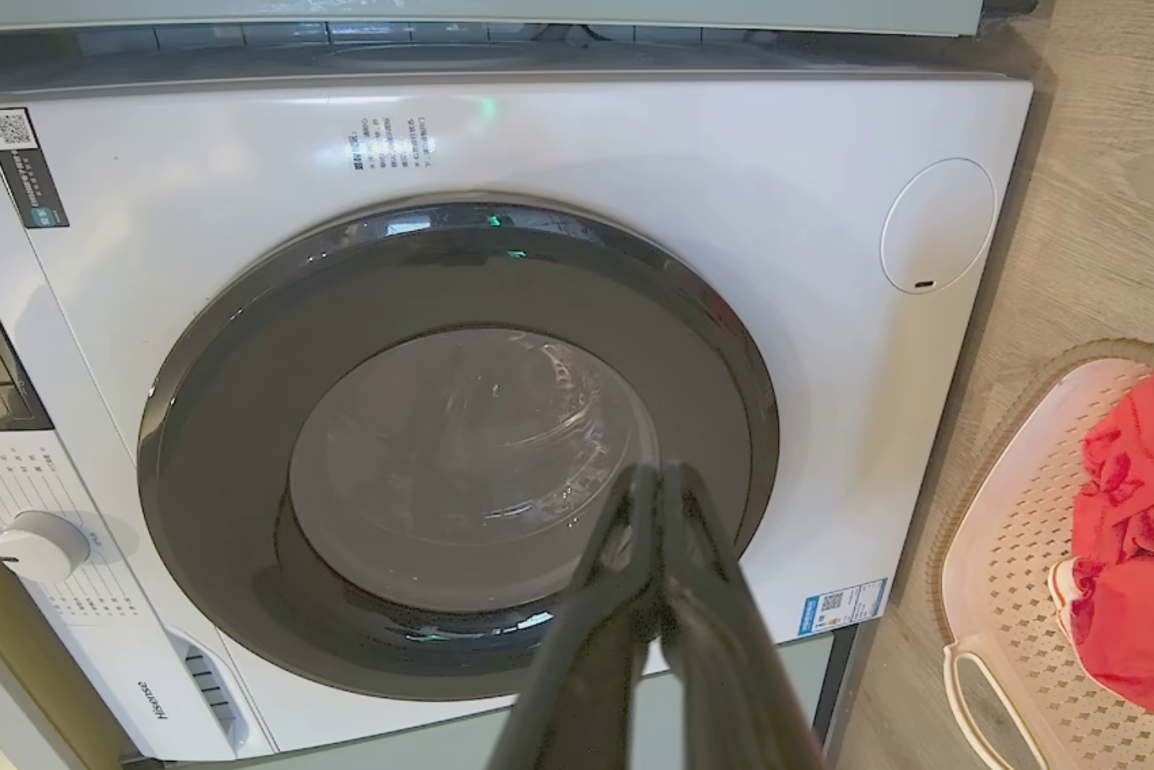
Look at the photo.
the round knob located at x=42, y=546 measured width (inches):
2
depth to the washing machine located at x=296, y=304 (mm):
409
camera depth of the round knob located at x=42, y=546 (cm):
46
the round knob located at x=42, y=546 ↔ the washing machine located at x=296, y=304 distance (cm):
28
